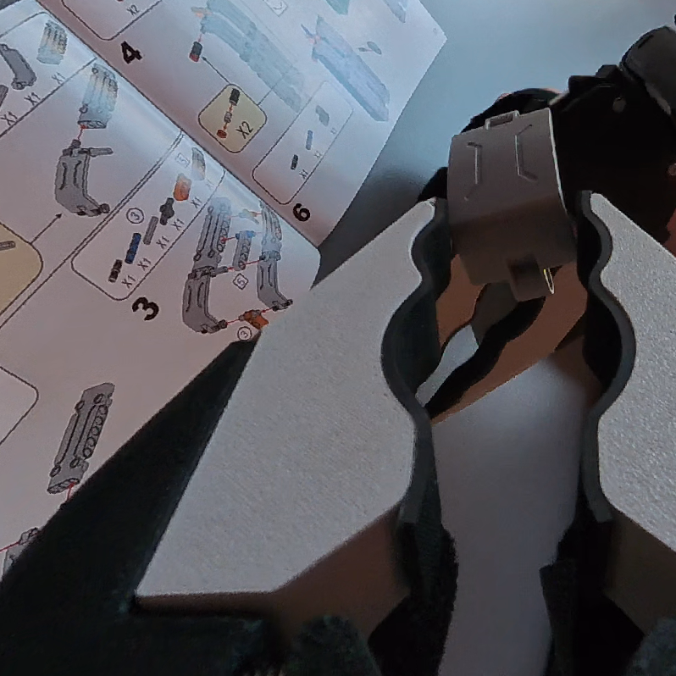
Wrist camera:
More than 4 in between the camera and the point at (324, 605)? no
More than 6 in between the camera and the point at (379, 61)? yes
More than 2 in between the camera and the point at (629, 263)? yes
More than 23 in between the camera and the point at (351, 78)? no
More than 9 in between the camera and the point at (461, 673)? yes
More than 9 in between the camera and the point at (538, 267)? no
